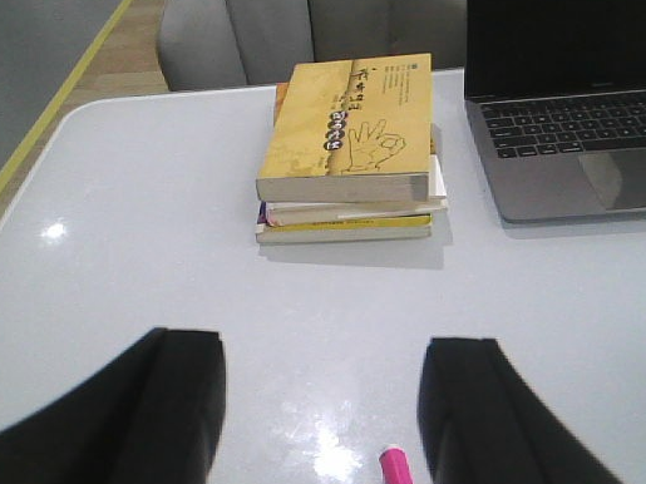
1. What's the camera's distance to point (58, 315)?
50.7 centimetres
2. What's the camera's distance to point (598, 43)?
64.4 centimetres
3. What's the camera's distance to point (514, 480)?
7.7 centimetres
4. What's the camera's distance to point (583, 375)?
41.6 centimetres
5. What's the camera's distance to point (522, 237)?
52.1 centimetres
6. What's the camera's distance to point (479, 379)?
9.9 centimetres
